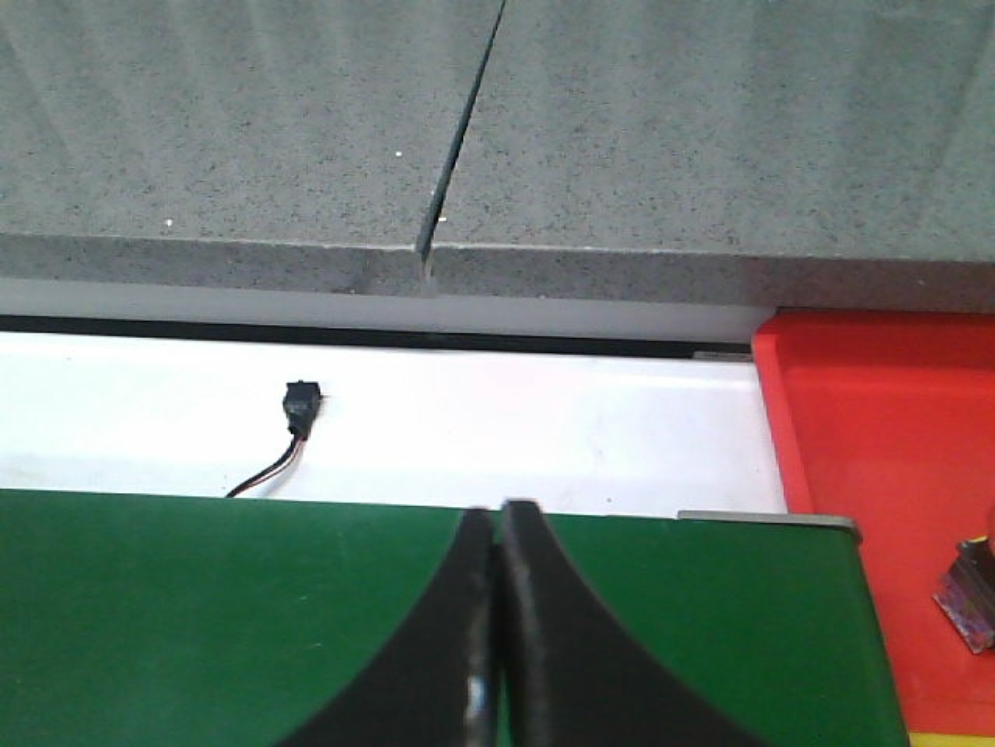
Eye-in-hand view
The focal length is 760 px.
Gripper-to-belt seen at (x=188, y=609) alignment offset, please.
Left by 0.134 m, then down by 0.145 m
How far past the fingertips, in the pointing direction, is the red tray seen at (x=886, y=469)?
0.297 m
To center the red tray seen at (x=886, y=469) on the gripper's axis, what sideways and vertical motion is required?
Right by 0.222 m, then down by 0.146 m
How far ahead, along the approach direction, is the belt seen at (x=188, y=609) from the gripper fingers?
0.171 m
